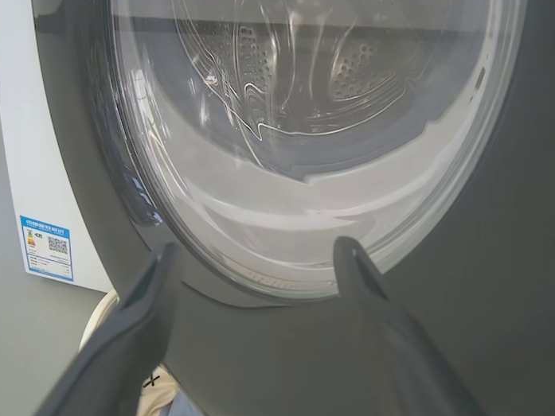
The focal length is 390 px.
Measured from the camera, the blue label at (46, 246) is 52.4 cm away.
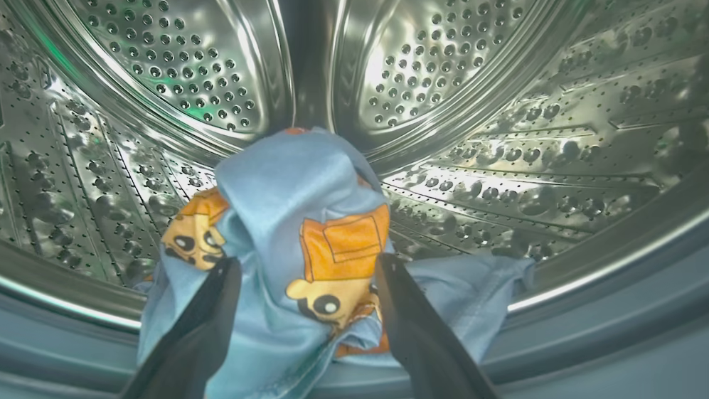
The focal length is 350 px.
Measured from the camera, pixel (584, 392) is 11.8 cm away.
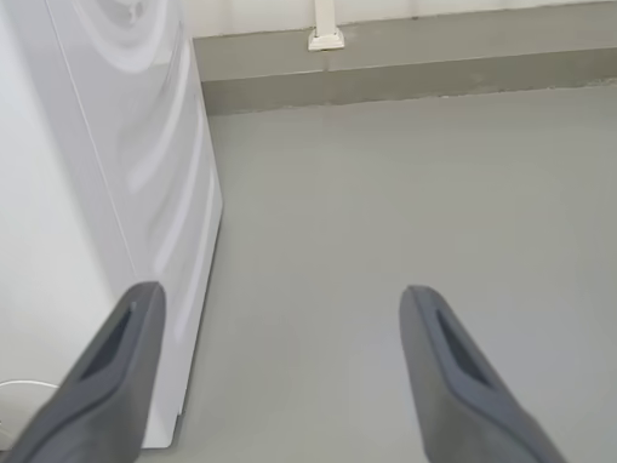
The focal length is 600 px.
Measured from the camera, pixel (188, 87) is 68.6 cm away.
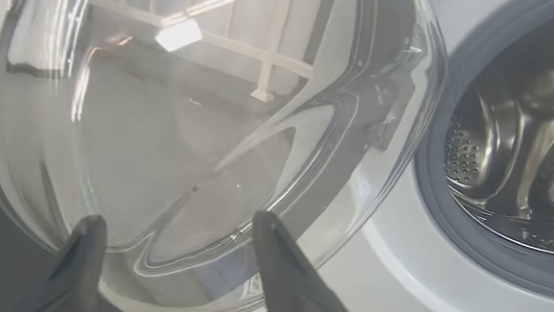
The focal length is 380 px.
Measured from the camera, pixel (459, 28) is 41.6 cm away.
